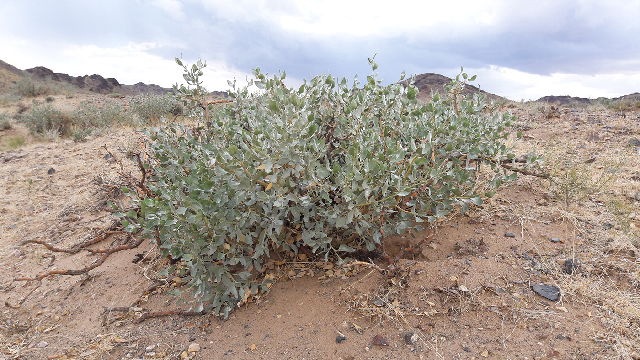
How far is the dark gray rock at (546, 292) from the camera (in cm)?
216.8
